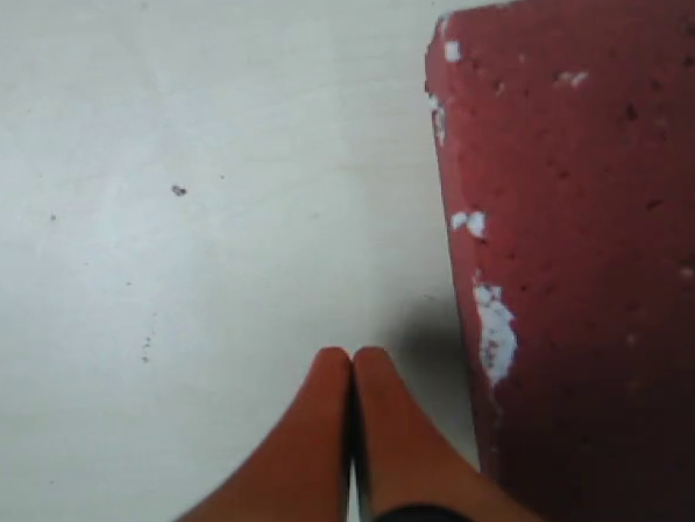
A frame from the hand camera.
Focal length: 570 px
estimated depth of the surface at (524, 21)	8.9 centimeters
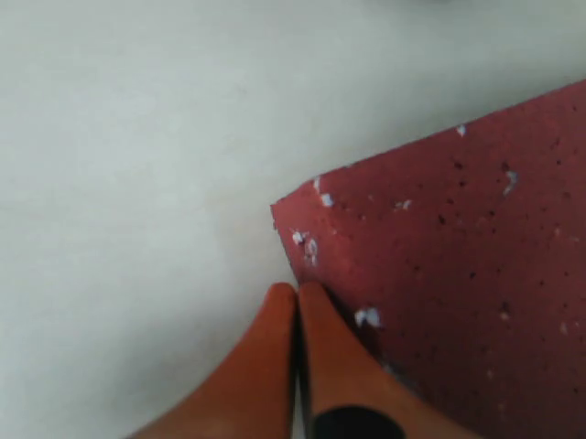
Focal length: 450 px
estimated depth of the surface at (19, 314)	12.5 centimeters
